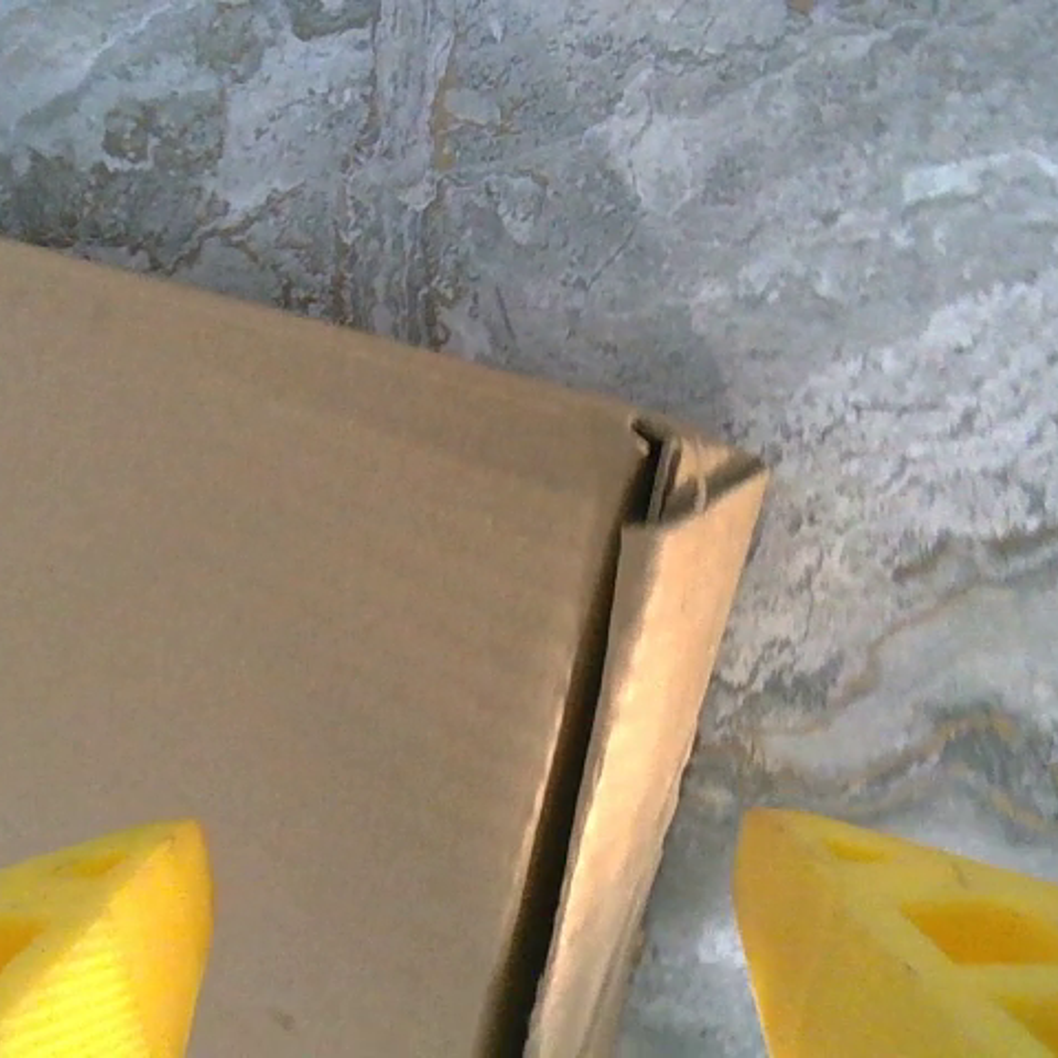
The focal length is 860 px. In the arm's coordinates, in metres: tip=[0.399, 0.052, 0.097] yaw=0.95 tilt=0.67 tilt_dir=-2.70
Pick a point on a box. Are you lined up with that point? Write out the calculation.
Box: at (131, 549)
Going straight down, the gripper lands at: (590, 766)
Gap right in the picture ≈ -0.092 m
Gap up in the picture ≈ 0.024 m
Picture right, in the arm's axes = (cos(yaw), sin(yaw)) = (cos(0.95), sin(0.95)) = (0.582, 0.813)
Picture up, in the arm's axes = (-sin(yaw), cos(yaw)) = (-0.813, 0.582)
Move = gap right × picture right + gap up × picture up = -0.092 × (0.582, 0.813) + 0.024 × (-0.813, 0.582) = (-0.073, -0.061) m
Goal = tip + move = (0.399, 0.052) + (-0.073, -0.061) = (0.326, -0.009) m
Length of the move = √((-0.073)² + (-0.061)²) = 0.095 m
Lined up (within 0.02 m)? 0.095 ≥ 0.02, so no
